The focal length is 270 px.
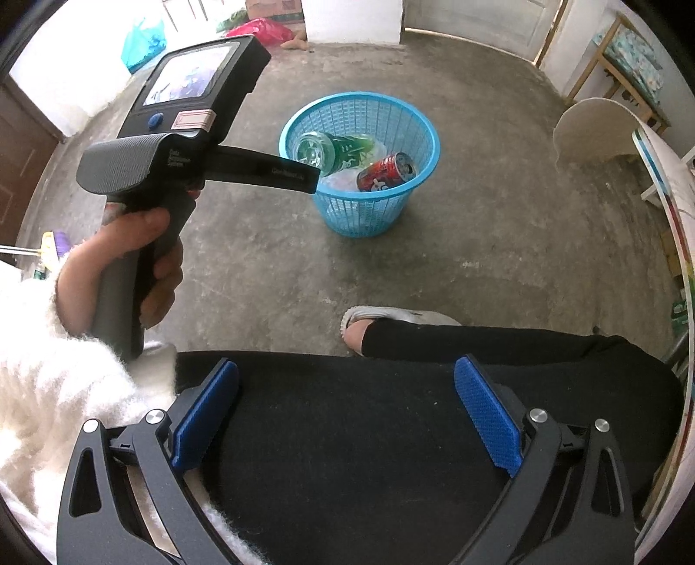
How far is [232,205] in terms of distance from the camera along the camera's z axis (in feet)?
1.903

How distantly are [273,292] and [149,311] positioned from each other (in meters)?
0.400

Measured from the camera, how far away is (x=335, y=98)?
0.393 m

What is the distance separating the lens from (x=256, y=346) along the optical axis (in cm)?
50.1

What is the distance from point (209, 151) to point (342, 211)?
1.041 feet

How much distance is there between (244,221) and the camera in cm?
56.7

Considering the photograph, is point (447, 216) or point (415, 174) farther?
point (447, 216)

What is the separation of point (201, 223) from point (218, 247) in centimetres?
9.1

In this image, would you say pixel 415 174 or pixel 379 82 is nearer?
pixel 415 174

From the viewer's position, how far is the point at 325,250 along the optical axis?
543 millimetres

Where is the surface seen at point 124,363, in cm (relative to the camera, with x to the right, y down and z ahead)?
(-12.5, 4.3, 10.9)

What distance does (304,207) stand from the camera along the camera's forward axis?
57.0cm

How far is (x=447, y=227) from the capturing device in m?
0.549

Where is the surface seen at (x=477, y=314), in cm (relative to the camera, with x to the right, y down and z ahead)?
(27.4, 5.5, 50.2)

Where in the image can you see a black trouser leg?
(391, 435)

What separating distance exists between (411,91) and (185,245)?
805 mm

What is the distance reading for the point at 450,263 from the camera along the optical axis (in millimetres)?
529
